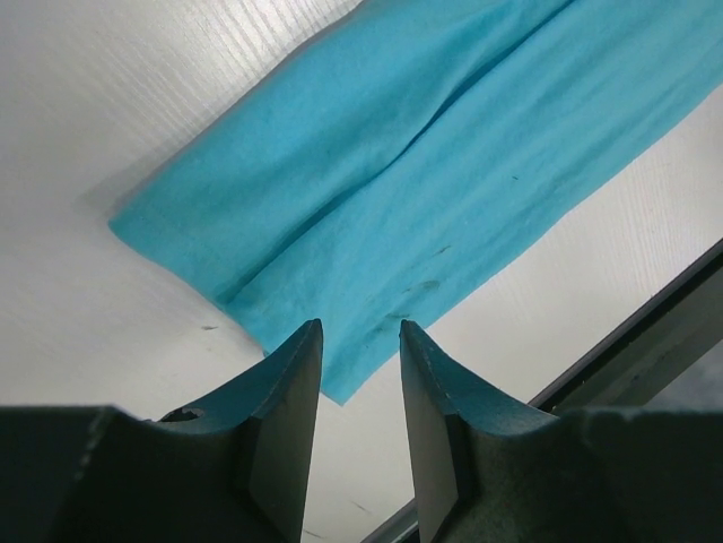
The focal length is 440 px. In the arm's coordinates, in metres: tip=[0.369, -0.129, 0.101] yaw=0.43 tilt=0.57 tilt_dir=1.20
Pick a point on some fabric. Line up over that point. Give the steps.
Fabric: at (410, 152)
Going straight down, the gripper lands at: (290, 240)
Offset right in the picture ≈ 0.063 m
Offset up in the picture ≈ 0.036 m
Picture right, in the arm's axes = (cos(yaw), sin(yaw)) = (cos(0.43), sin(0.43)) = (0.909, 0.417)
Picture up, in the arm's axes = (-sin(yaw), cos(yaw)) = (-0.417, 0.909)
Move = offset right * picture right + offset up * picture up = 0.063 * (0.909, 0.417) + 0.036 * (-0.417, 0.909) = (0.042, 0.059) m
New position = tip + move = (0.369, -0.129) + (0.042, 0.059) = (0.411, -0.070) m
Length of the move = sqrt(0.042^2 + 0.059^2) = 0.072 m
Lined up already (within 0.02 m)? 0.072 >= 0.02, so no
